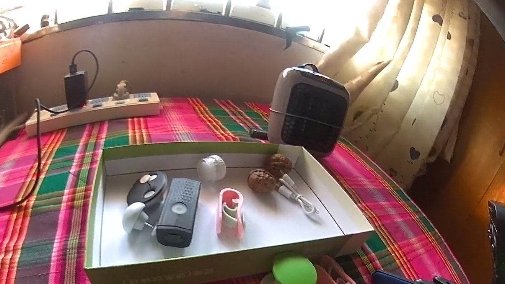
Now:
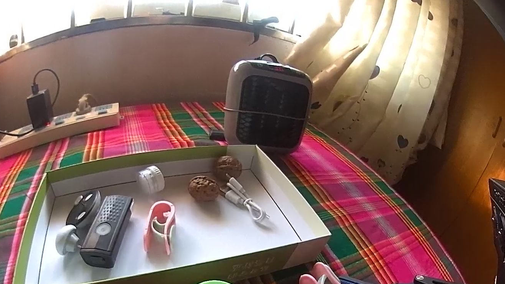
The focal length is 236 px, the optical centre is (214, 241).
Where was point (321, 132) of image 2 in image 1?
[344, 139]
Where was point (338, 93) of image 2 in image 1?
[359, 104]
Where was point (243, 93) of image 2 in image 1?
[291, 98]
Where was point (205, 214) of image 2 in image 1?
[263, 204]
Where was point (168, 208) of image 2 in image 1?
[236, 196]
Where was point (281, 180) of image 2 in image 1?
[327, 180]
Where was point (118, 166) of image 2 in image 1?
[179, 152]
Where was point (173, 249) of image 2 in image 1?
[244, 232]
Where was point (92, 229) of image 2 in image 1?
[166, 208]
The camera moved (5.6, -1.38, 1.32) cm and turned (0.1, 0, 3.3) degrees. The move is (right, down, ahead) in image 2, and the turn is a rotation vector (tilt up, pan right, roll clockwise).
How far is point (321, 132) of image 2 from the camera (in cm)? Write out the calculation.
Match in image 1: (344, 139)
Lens distortion: too large to triangulate
Depth ≈ 45.1 cm
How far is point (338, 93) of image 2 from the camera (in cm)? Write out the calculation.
Match in image 1: (359, 104)
Lens distortion: too large to triangulate
Depth ≈ 48.7 cm
